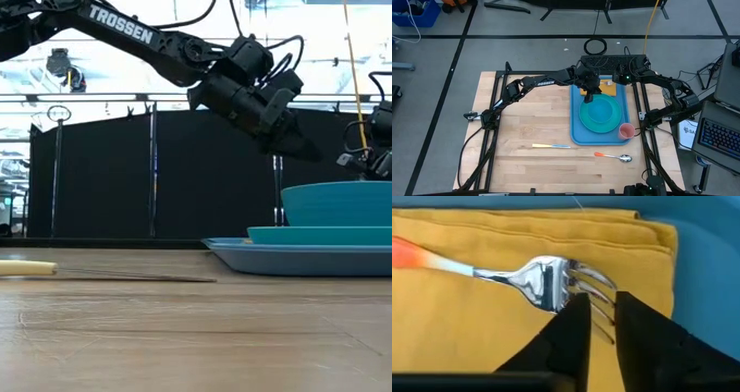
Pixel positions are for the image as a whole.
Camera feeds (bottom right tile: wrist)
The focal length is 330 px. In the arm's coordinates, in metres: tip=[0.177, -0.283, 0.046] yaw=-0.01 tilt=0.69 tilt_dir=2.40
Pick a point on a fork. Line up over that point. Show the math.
Fork: pixel (506, 273)
Spot straight below the gripper: (640, 297)
Gap right in the image ≈ -0.066 m
Gap up in the image ≈ 0.010 m
Image right, in the arm's axes = (cos(yaw), sin(yaw)) = (cos(-0.01), sin(-0.01)) = (1.000, -0.010)
Image up, in the arm's axes = (-sin(yaw), cos(yaw)) = (0.010, 1.000)
Move = gap right * image right + gap up * image up = -0.066 * (1.000, -0.010) + 0.010 * (0.010, 1.000) = (-0.066, 0.011) m
Target = tip + move = (0.177, -0.283) + (-0.066, 0.011) = (0.111, -0.272) m
Length of the move = sqrt((-0.066)^2 + 0.011^2) = 0.067 m
Lined up before moving (within 0.02 m)? 0.067 >= 0.02, so no
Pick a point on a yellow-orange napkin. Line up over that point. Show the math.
Yellow-orange napkin: pixel (444, 319)
Spot straight below the gripper: (640, 297)
Gap right in the image ≈ -0.113 m
Gap up in the image ≈ -0.016 m
Image right, in the arm's axes = (cos(yaw), sin(yaw)) = (cos(-0.01), sin(-0.01)) = (1.000, -0.010)
Image up, in the arm's axes = (-sin(yaw), cos(yaw)) = (0.010, 1.000)
Move = gap right * image right + gap up * image up = -0.113 * (1.000, -0.010) + (-0.016) * (0.010, 1.000) = (-0.113, -0.015) m
Target = tip + move = (0.177, -0.283) + (-0.113, -0.015) = (0.064, -0.298) m
Length of the move = sqrt((-0.113)^2 + (-0.015)^2) = 0.114 m
Lined up before moving (within 0.02 m)? 0.114 >= 0.02, so no
